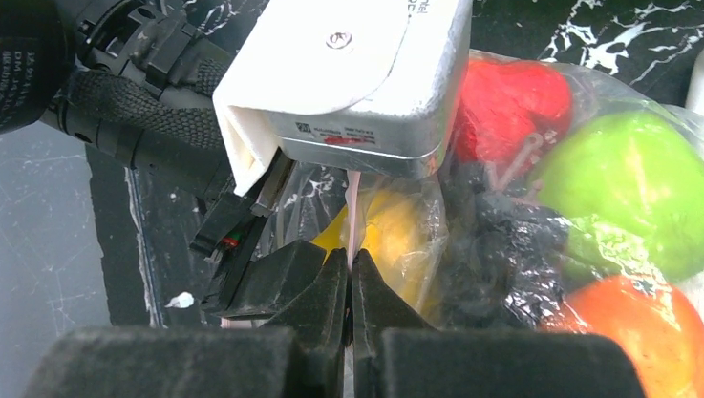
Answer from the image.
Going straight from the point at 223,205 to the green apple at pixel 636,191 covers 15.1 centimetres.
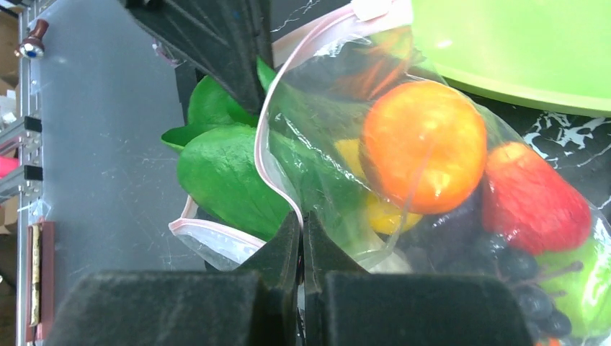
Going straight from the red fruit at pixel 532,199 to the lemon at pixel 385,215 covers 9.6 centimetres.
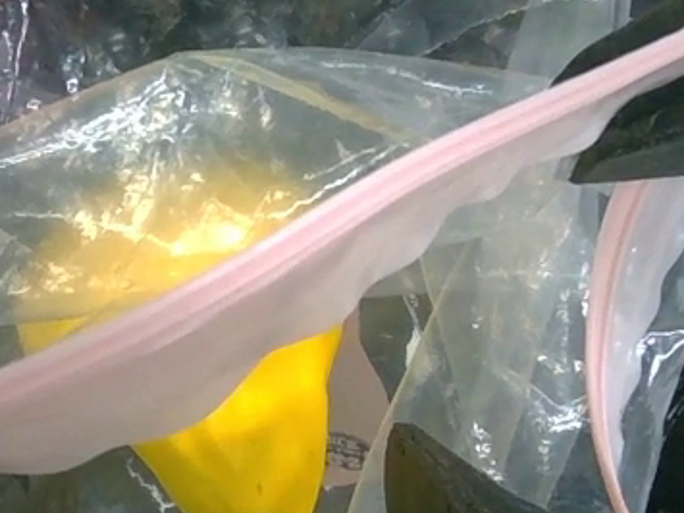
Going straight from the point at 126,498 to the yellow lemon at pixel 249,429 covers 8.7 centimetres.
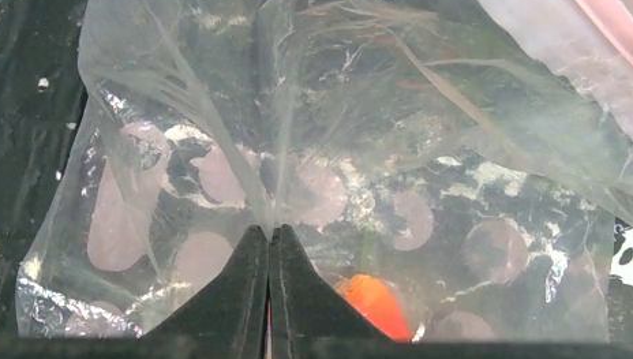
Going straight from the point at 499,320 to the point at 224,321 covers 21.7 centimetres.
